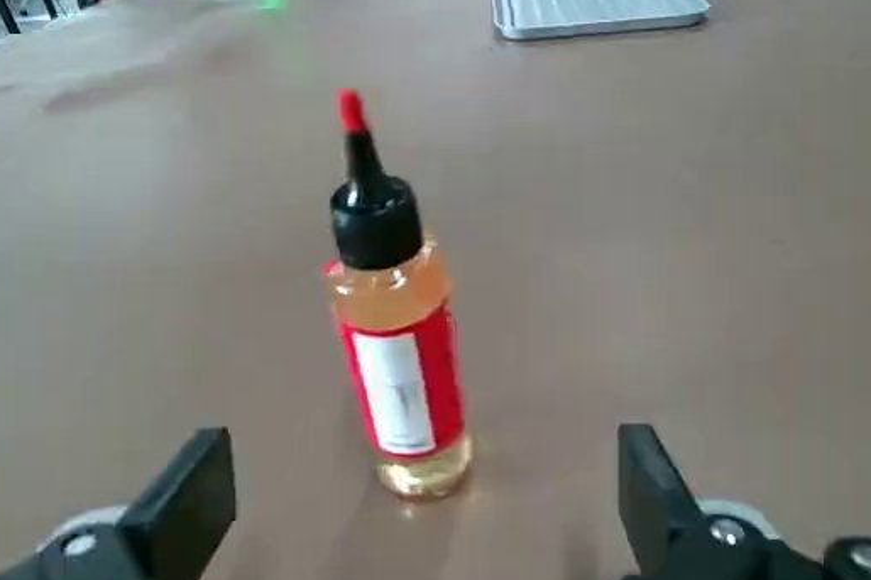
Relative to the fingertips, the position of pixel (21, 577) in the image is lower.
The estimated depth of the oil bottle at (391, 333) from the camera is 17.0 centimetres.
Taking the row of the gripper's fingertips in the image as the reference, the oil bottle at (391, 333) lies above it.
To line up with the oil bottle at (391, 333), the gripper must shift left.
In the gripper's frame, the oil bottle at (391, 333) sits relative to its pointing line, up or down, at 1.8 centimetres up.
